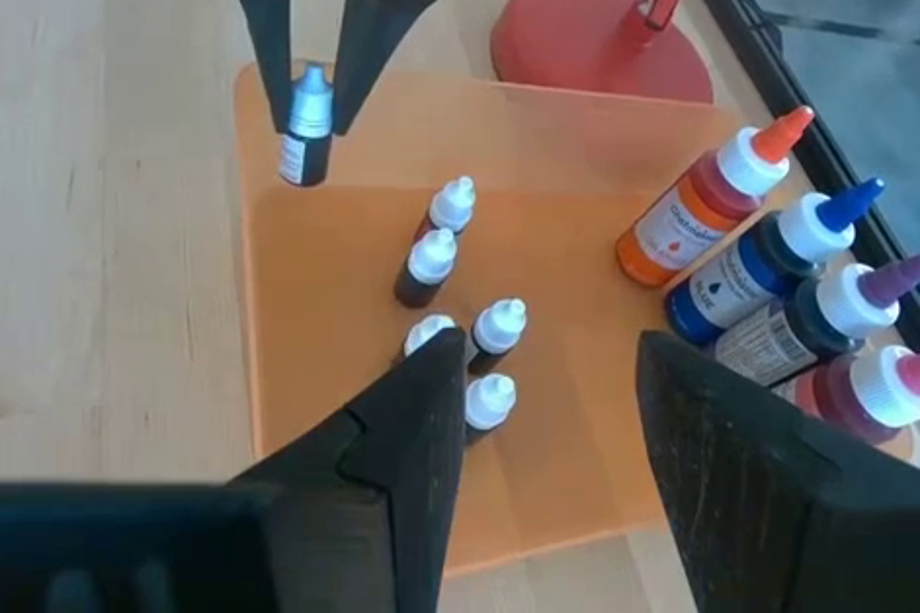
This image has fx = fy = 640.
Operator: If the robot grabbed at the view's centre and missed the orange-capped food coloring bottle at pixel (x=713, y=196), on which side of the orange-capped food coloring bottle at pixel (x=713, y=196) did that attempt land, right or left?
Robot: left
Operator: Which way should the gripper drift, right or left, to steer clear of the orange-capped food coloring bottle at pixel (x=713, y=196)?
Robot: left
